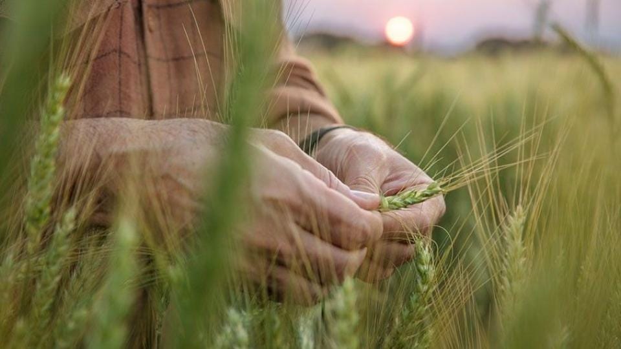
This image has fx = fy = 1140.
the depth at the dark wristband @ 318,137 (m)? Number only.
1.32
